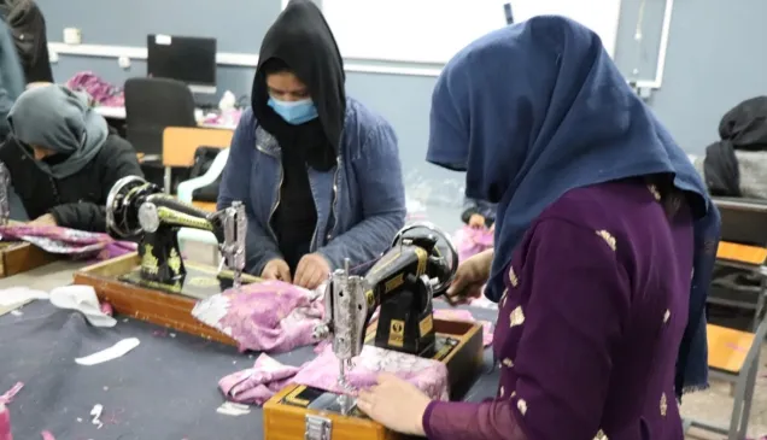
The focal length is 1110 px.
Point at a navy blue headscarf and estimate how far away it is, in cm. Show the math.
Pixel: (561, 144)
Edges: (467, 50), (706, 382)
Span in the image = √((706 - 467)² + (382 - 50)²) = 409 px
Actual span ≈ 66.1 cm
Distance from the camera = focal length · actual span / span in the image = 1110 · 66.1 / 409 = 179.4 cm
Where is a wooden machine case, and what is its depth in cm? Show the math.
Pixel: (157, 295)
Edges: (75, 274), (234, 341)
Span in the image = √((234 - 75)² + (341 - 274)²) = 173 px
Actual span ≈ 37.9 cm
Distance from the camera = focal length · actual span / span in the image = 1110 · 37.9 / 173 = 243.2 cm
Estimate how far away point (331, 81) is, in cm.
261.9
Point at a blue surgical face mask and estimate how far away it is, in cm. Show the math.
Pixel: (294, 110)
Edges: (267, 103), (316, 113)
Span in the image = √((316 - 267)² + (113 - 103)²) = 50 px
Actual span ≈ 12.2 cm
Distance from the camera = focal length · actual span / span in the image = 1110 · 12.2 / 50 = 270.8 cm
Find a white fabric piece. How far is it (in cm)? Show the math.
Pixel: (82, 304)
Edges: (54, 288), (116, 323)
Span in the image = √((116 - 54)² + (323 - 288)²) = 71 px
Actual span ≈ 15.5 cm
Distance from the camera = focal length · actual span / span in the image = 1110 · 15.5 / 71 = 242.3 cm
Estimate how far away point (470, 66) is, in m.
1.816
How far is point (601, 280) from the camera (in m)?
1.669
